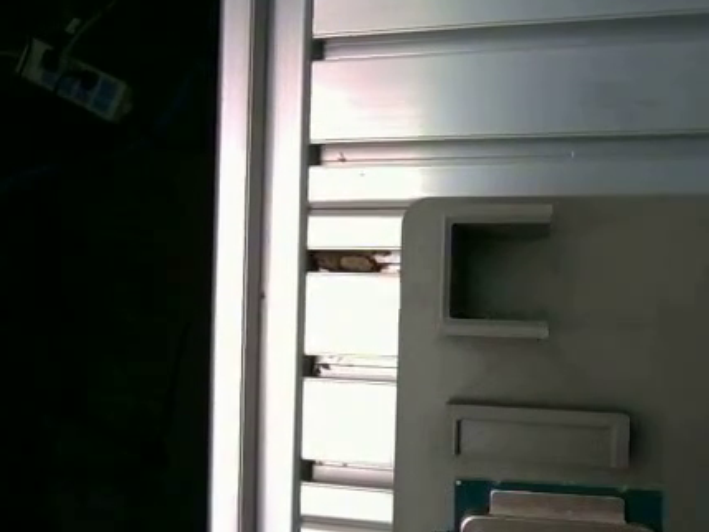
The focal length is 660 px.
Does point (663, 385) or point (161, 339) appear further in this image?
point (161, 339)

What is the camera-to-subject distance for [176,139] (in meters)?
1.142

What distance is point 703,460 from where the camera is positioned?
20.7 cm

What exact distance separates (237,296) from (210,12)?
3.372 ft

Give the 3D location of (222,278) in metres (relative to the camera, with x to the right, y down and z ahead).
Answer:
(-0.050, 0.005, 0.247)

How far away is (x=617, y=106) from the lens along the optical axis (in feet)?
0.751

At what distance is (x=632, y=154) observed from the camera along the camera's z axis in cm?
22.7

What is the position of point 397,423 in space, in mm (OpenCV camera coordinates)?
(15, 55, 226)

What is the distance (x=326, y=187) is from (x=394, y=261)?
0.038m

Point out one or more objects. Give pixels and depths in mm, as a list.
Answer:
- grey tray (589,324): 218 mm

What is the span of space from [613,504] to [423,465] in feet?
0.266

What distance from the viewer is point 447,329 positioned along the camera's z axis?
193mm

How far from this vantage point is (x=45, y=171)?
1.188m

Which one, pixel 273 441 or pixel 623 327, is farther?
pixel 273 441

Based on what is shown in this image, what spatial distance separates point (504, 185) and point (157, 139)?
1.015m

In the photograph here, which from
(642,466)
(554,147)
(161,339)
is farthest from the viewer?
(161,339)

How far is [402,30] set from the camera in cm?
24.5

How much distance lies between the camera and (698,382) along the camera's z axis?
0.689 feet
